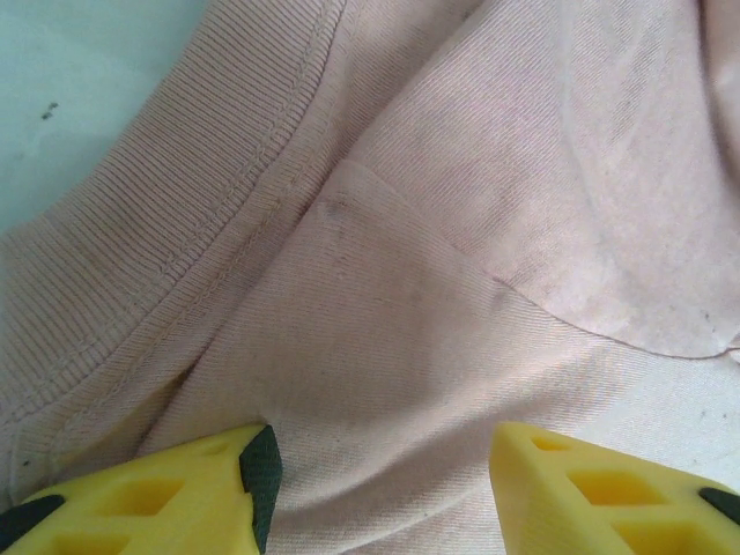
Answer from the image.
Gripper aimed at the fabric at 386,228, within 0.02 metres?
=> No
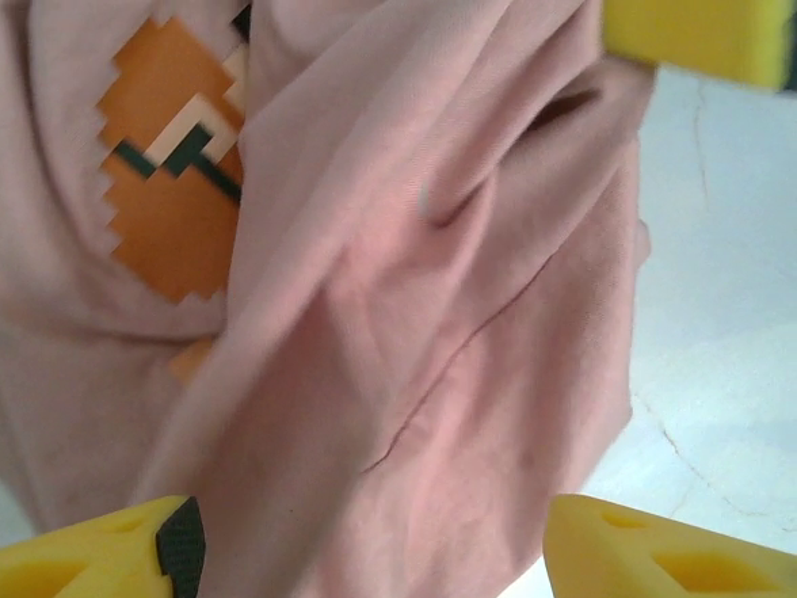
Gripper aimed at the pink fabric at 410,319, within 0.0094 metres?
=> No
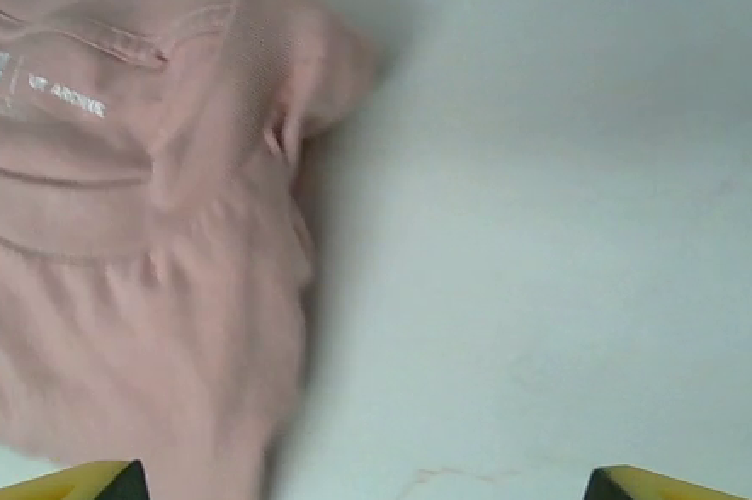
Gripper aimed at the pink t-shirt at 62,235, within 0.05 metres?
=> No
